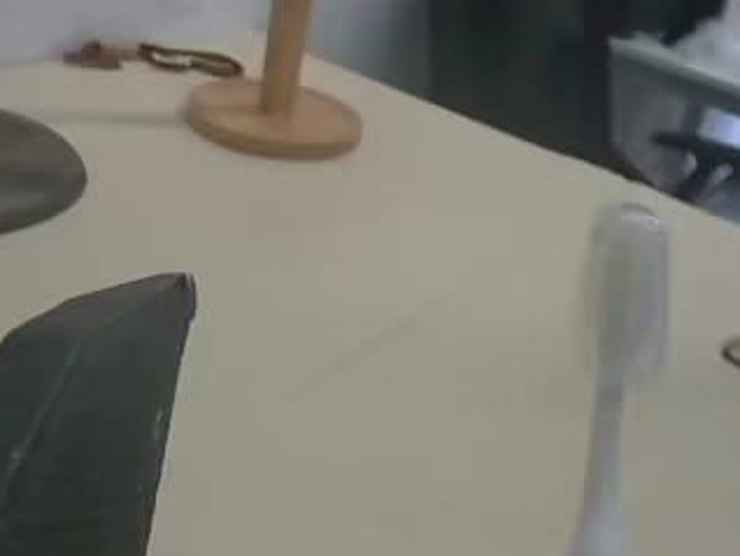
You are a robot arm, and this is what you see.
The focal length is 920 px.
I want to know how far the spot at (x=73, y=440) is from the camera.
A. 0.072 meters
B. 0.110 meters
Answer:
A. 0.072 meters
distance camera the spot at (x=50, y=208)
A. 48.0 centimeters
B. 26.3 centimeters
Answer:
A. 48.0 centimeters
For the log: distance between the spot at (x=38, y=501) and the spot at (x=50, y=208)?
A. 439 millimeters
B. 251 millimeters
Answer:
A. 439 millimeters
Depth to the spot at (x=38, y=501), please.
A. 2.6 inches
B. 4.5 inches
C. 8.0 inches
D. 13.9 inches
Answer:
A. 2.6 inches
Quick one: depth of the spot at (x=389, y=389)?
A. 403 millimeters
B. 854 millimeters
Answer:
A. 403 millimeters
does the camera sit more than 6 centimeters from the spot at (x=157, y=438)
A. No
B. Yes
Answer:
B. Yes
